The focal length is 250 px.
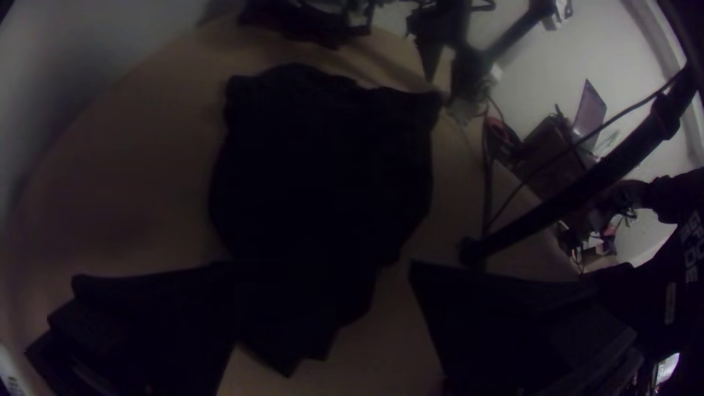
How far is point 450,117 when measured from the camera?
19.11 inches

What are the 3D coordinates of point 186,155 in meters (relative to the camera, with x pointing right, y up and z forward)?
(-0.204, 0.065, 0.303)

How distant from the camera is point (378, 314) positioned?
0.872ft

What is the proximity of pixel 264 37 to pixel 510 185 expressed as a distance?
25.20 inches

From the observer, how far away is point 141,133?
0.301m

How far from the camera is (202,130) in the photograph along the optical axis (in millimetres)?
328

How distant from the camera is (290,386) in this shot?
208 mm

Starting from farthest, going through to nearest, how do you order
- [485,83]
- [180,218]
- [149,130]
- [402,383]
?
[485,83], [149,130], [180,218], [402,383]

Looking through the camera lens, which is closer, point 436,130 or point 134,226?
point 134,226

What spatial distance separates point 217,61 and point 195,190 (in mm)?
301

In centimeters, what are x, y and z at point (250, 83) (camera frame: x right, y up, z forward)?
(-14.0, 19.9, 37.5)

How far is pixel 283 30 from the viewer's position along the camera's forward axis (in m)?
0.511

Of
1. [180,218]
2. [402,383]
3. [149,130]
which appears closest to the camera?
[402,383]

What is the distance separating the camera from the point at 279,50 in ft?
1.520

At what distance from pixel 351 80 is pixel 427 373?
0.495 metres

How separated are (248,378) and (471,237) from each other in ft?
1.175

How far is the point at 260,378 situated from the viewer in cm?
20.5

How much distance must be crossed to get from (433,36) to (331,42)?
262mm

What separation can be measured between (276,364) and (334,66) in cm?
52.0

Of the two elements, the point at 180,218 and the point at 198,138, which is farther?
the point at 198,138

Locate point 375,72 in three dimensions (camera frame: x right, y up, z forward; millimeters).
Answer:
(89, 283, 496)

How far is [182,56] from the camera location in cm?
40.4

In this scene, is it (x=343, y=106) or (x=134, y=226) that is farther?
(x=343, y=106)
